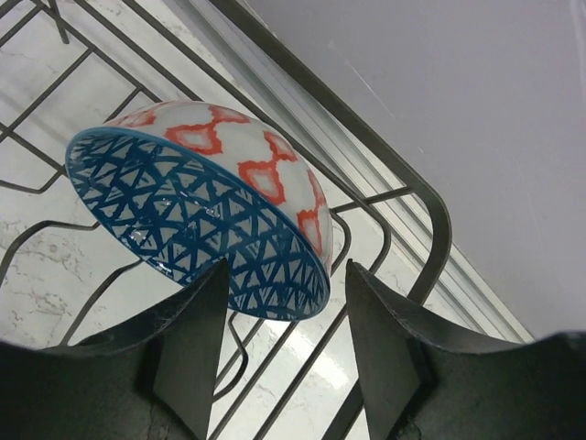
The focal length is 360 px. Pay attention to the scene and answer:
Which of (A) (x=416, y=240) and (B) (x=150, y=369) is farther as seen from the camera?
(A) (x=416, y=240)

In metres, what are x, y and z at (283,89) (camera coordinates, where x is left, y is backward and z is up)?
(0.006, -0.265, 0.097)

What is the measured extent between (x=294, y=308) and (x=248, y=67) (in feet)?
0.56

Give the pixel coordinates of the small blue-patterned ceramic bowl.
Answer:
(197, 215)

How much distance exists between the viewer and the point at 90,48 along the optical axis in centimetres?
20.9

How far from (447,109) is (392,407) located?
0.644 feet

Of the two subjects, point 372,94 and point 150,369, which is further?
point 372,94

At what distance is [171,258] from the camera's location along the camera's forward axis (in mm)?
193

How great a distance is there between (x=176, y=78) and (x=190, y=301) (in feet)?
0.56

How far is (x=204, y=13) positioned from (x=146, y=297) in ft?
0.62

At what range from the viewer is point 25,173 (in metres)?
0.20

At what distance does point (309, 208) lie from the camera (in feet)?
0.41

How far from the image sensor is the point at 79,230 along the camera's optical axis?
0.21 meters

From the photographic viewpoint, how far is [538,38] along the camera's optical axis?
6.19 inches

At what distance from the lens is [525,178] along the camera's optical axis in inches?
8.60

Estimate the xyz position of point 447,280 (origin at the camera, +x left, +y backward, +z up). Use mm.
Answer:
(-123, -281, -47)

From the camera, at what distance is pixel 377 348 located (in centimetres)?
9.4

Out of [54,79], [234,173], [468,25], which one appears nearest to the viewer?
[234,173]
